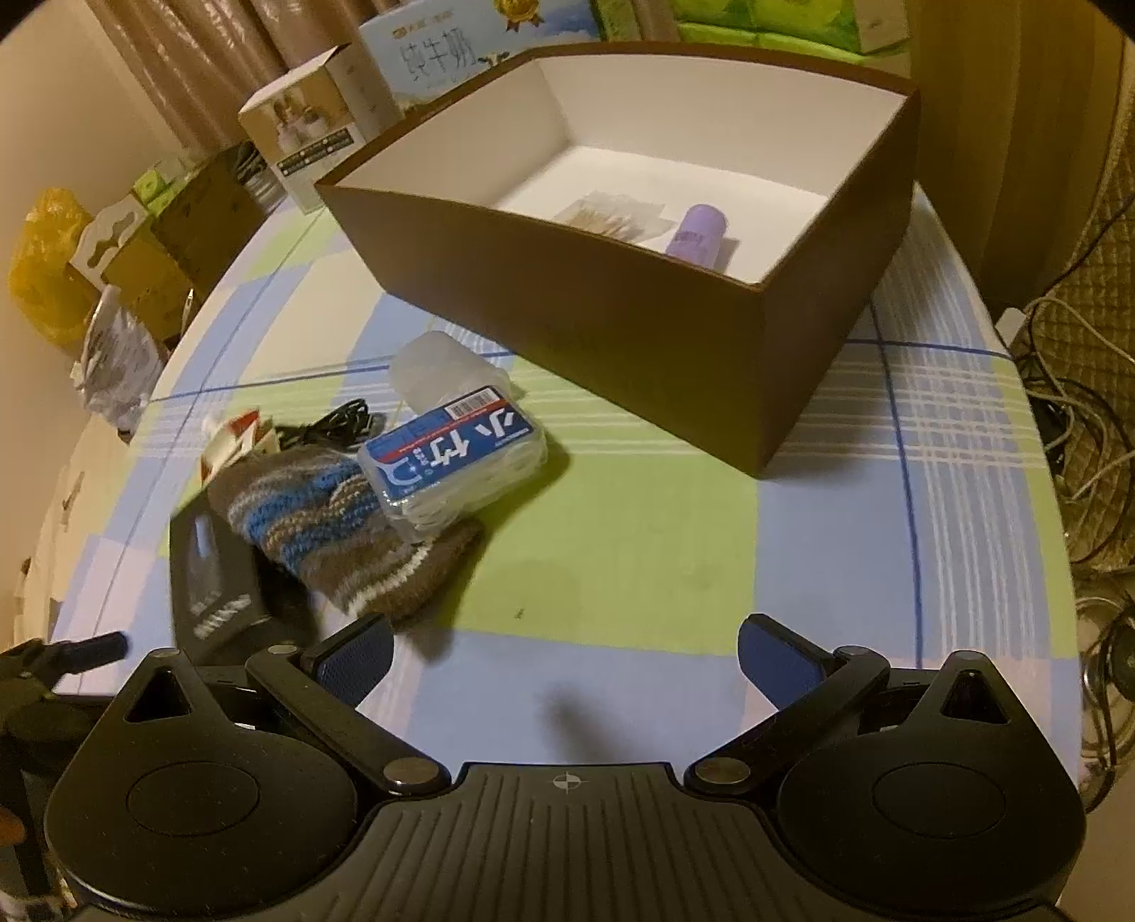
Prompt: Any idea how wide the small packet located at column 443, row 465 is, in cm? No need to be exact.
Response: 8 cm

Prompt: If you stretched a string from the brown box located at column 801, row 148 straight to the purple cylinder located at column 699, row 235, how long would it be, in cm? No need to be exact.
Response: 12 cm

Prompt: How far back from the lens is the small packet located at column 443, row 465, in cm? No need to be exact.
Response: 24 cm

